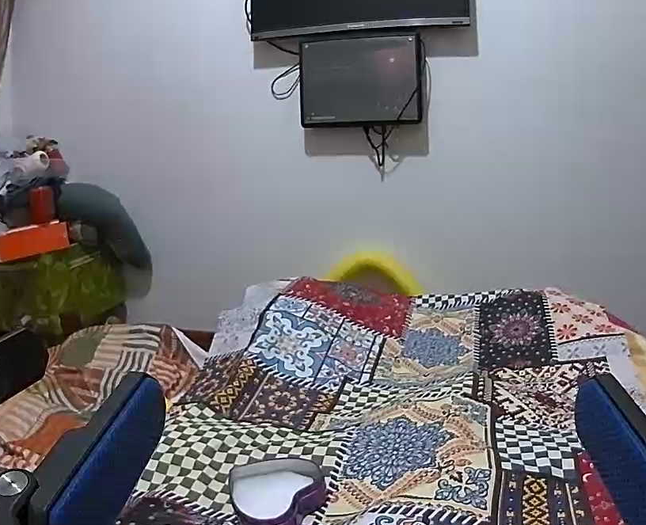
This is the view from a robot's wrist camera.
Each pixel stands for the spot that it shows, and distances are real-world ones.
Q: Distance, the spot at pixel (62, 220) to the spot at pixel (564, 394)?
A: 1.63 m
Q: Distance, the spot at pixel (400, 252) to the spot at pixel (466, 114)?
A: 0.51 m
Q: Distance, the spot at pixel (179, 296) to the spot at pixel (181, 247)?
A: 0.21 m
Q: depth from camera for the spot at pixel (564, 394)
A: 0.67 m
